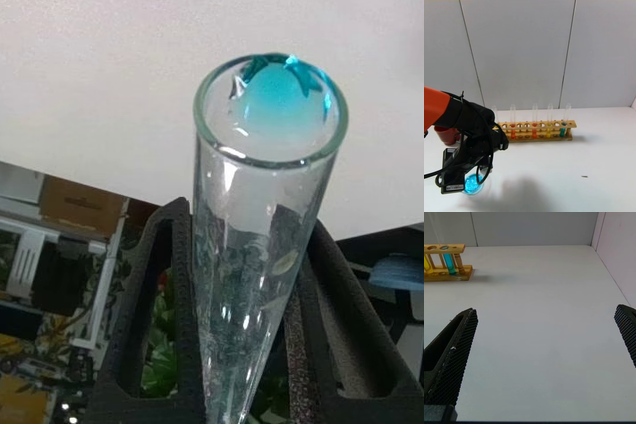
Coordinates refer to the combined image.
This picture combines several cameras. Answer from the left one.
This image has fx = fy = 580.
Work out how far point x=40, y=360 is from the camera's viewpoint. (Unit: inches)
The depth is 110.8 in.
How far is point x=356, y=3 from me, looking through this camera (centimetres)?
Its depth is about 17.4 cm.
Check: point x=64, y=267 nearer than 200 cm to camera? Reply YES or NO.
NO
